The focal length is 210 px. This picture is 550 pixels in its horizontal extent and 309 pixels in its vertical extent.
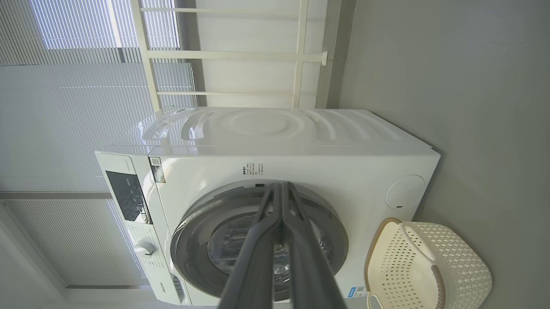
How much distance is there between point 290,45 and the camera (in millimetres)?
1076

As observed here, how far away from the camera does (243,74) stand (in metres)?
1.116

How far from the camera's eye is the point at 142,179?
0.410m

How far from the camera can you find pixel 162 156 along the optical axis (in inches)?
15.58

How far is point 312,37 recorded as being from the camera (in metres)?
1.051

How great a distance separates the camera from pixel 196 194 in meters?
0.416

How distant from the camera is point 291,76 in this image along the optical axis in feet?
3.747
